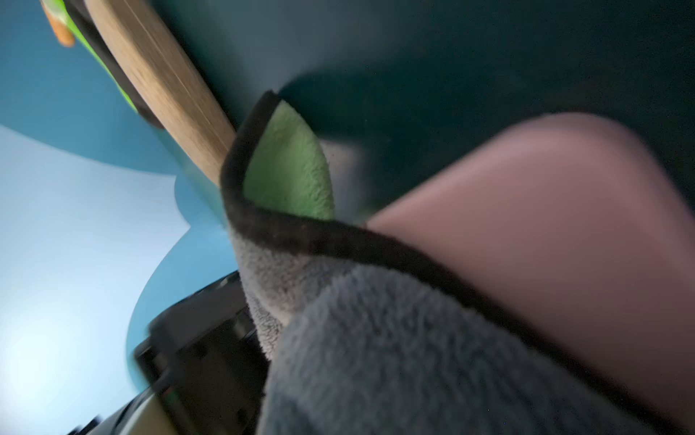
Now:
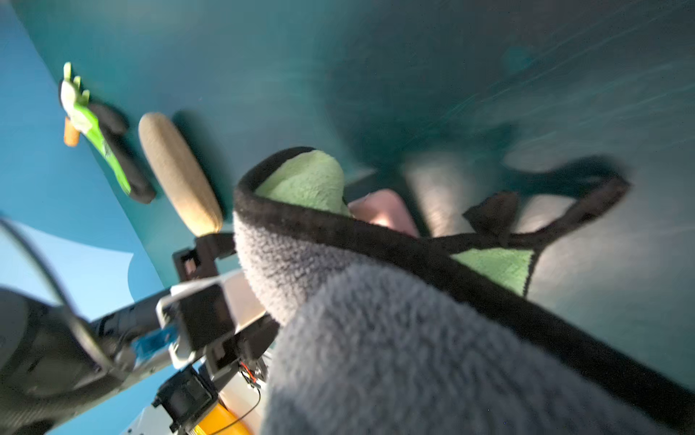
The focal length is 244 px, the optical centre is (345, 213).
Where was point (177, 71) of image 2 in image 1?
out of view
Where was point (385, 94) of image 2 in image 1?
out of view
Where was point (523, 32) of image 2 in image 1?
out of view
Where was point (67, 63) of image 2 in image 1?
out of view
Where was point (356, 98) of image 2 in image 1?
out of view
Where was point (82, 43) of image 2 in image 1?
out of view
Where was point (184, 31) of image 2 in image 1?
out of view
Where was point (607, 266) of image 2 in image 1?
out of view
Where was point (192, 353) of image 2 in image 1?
moved
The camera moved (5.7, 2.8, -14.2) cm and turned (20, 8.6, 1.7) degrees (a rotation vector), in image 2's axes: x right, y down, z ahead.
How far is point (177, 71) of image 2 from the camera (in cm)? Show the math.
Same point in image 1: out of view, so can't triangulate
Depth by eye ≈ 27.0 cm
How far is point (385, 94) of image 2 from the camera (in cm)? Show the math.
Same point in image 1: out of view, so can't triangulate
Depth by eye ≈ 16.4 cm
